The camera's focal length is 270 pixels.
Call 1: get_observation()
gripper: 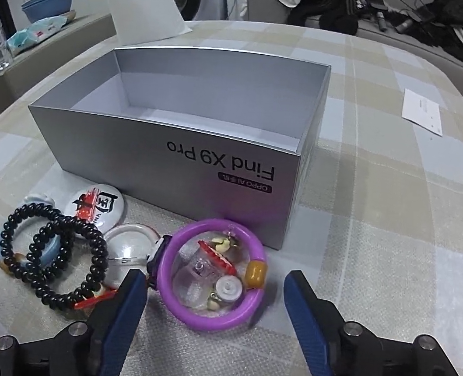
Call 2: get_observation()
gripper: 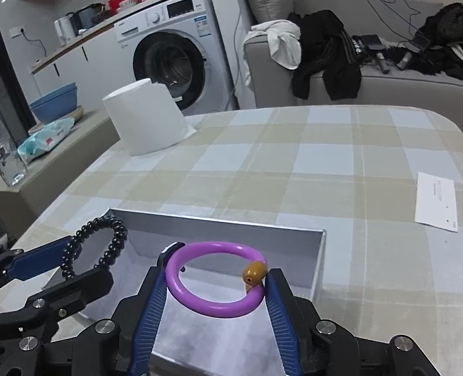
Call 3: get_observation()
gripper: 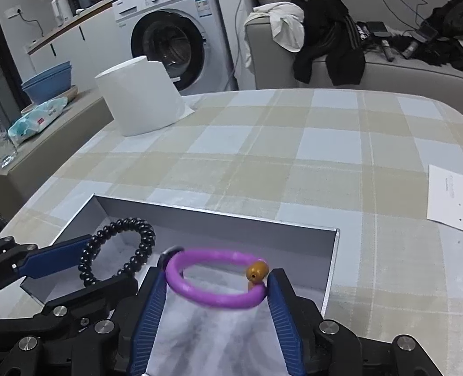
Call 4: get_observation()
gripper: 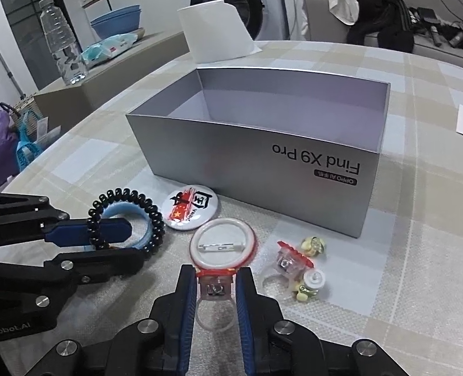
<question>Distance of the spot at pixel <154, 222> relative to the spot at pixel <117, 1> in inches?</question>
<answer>86.6 in.</answer>
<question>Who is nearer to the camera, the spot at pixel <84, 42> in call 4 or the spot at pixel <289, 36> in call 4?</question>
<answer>The spot at pixel <289, 36> in call 4.</answer>
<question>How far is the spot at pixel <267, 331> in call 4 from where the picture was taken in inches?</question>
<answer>3.0 in.</answer>
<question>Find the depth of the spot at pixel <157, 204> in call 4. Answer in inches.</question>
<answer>8.2 in.</answer>
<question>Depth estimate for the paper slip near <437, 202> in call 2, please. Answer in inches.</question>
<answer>8.7 in.</answer>
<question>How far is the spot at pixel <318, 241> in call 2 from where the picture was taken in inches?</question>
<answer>6.1 in.</answer>
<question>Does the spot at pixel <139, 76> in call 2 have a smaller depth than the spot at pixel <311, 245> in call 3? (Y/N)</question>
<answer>N.</answer>
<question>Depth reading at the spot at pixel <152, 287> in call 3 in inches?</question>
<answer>3.8 in.</answer>
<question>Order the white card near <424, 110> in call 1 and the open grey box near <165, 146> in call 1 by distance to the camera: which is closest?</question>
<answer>The open grey box.</answer>
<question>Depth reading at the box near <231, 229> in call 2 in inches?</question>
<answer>7.0 in.</answer>
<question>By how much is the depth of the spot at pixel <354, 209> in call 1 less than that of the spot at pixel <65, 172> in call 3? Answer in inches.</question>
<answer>9.4 in.</answer>
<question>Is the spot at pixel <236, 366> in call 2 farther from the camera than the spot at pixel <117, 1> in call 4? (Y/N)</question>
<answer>N.</answer>
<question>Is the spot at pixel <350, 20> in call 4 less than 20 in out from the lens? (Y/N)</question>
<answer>N.</answer>
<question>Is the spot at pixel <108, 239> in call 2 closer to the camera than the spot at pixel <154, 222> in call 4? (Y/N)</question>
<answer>N.</answer>
